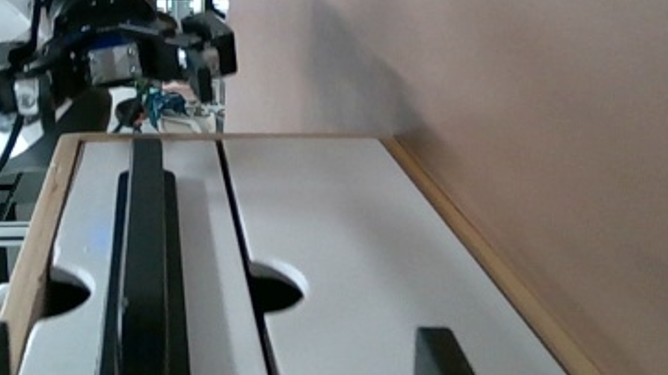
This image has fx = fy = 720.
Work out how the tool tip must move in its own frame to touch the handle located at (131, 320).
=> left: 3.0 cm, down: 2.1 cm and forward: 5.6 cm
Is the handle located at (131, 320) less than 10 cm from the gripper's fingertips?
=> yes
